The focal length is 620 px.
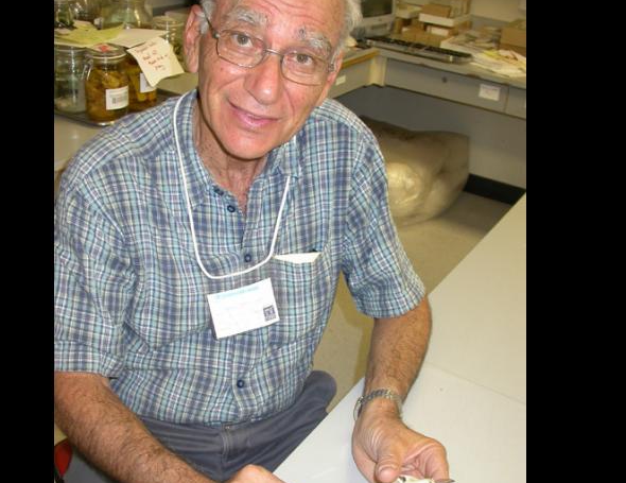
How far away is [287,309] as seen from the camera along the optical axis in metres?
1.18

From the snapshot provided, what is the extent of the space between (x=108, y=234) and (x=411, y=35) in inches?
101

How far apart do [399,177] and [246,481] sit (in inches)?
110

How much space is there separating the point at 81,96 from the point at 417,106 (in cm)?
250

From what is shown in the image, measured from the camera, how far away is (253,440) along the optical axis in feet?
3.98

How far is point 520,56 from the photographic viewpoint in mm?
3053

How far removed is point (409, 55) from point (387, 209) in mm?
1889

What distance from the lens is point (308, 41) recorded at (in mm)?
1050

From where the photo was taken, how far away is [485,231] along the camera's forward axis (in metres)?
3.57

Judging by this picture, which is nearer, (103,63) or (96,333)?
(96,333)

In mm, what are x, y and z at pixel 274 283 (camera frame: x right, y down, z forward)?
(-73, 80, 1165)

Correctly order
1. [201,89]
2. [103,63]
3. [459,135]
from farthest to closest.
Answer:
[459,135] → [103,63] → [201,89]

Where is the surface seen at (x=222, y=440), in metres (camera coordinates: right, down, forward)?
(-0.18, 0.38, 1.18)

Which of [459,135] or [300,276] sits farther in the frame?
[459,135]

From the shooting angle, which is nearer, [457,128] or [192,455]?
[192,455]

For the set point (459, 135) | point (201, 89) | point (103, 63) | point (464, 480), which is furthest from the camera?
point (459, 135)

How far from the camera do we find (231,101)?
3.53 feet

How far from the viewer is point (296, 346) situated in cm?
122

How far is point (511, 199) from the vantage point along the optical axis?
3.90m

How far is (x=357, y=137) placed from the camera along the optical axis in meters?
1.26

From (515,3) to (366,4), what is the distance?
39.9 inches

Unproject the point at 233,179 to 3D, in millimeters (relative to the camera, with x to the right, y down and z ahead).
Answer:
(-150, -116, 1179)

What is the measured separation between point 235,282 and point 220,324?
80mm
